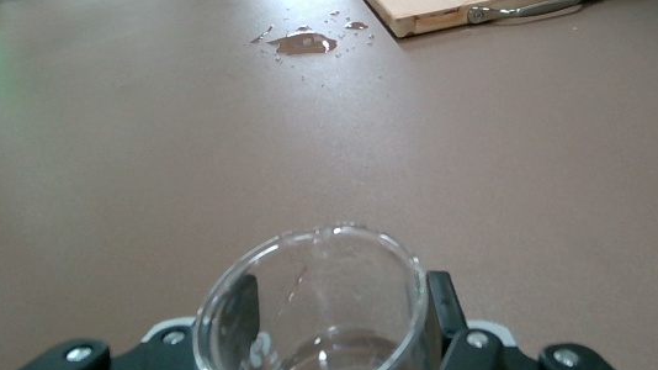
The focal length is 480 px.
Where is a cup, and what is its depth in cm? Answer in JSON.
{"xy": [312, 326], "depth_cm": 15.3}
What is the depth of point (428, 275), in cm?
14.9
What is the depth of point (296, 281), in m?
0.15
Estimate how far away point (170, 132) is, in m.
0.31
